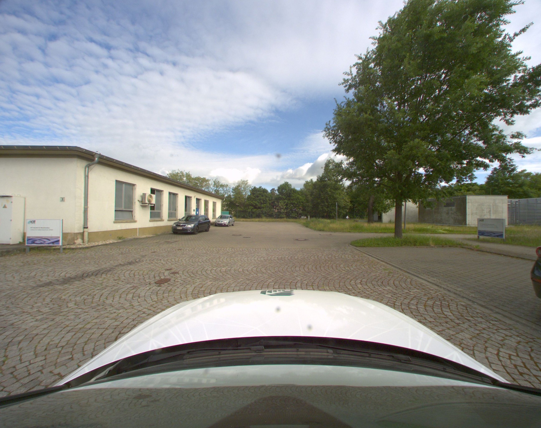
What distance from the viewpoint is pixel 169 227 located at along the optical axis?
16.8 meters

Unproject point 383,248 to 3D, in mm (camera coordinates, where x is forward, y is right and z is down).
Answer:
(8829, 4746, 1525)

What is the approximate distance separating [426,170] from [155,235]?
16.6m

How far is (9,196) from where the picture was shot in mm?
8628

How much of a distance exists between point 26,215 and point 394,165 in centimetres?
1580

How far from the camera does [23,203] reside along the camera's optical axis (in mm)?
8935

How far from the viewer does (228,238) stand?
45.1ft

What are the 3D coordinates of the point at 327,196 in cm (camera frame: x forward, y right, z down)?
(4186, 1098, -321)

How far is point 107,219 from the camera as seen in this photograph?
10686 millimetres

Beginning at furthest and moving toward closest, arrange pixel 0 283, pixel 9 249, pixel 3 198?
pixel 3 198, pixel 9 249, pixel 0 283

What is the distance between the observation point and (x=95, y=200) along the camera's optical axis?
9.95m

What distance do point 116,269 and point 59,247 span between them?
5534 millimetres

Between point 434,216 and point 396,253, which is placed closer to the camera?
point 396,253

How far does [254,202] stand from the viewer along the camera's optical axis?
58.3 meters

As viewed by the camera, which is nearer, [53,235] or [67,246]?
[53,235]

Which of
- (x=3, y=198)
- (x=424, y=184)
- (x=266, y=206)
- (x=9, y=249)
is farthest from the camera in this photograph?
(x=266, y=206)

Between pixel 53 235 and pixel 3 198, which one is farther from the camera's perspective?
pixel 3 198

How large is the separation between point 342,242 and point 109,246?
11201mm

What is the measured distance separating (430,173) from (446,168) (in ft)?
2.34

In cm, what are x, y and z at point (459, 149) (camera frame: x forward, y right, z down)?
(815, 745, -252)

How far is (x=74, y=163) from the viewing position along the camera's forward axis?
9.05 metres

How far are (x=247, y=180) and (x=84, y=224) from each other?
51.9 meters

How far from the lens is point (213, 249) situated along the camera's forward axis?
8.60 meters
